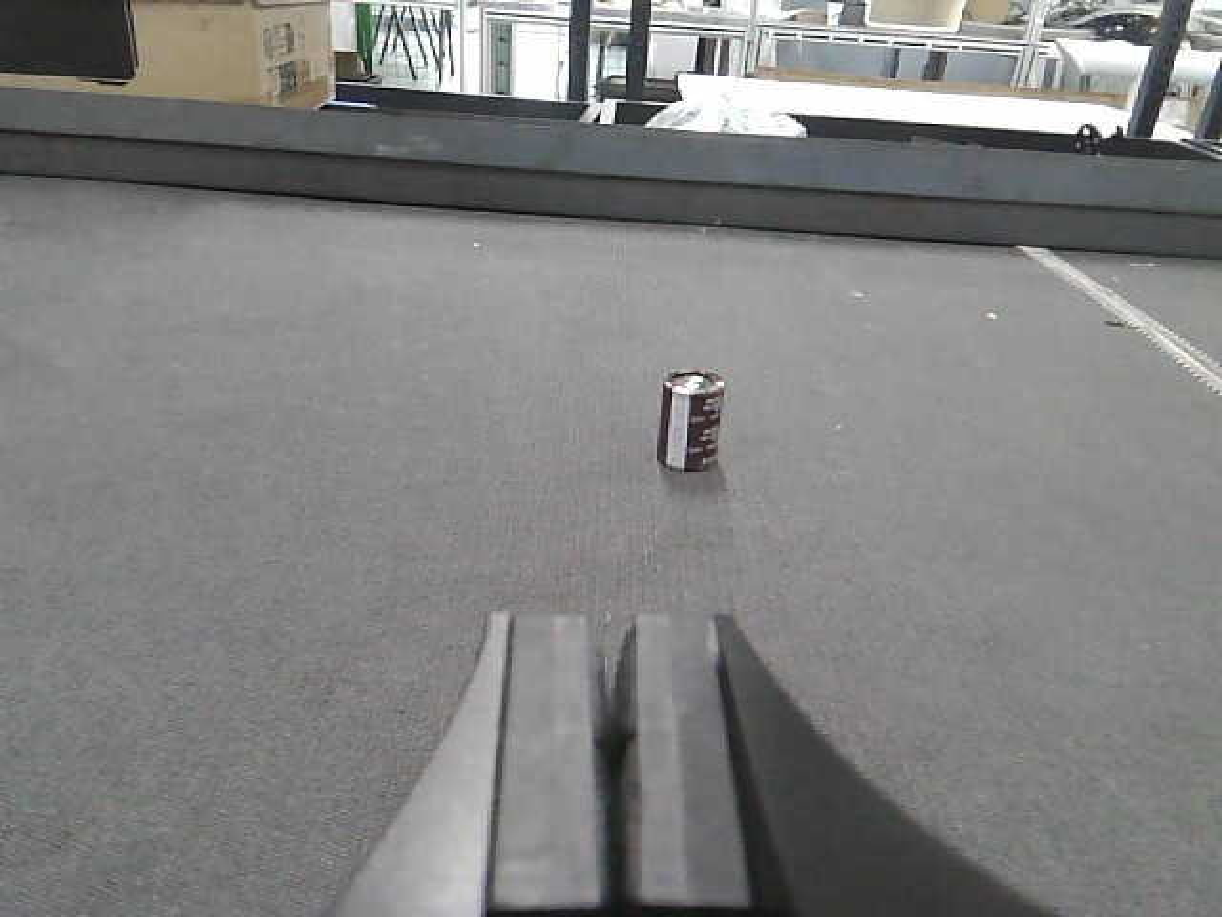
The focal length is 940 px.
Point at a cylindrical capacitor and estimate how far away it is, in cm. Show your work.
Location: (692, 419)
Edges: (684, 470), (695, 369)
Size in pixels = √((695 − 684)² + (470 − 369)²) = 102 px
True size ≈ 5.0 cm
Depth = focal length × true size ÷ size in pixels = 940 × 5.0 ÷ 102 = 46.1 cm
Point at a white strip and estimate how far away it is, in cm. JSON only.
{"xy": [1129, 316], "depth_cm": 70.6}
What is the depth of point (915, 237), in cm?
87.2
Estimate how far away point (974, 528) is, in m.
0.431
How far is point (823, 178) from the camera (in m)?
0.852
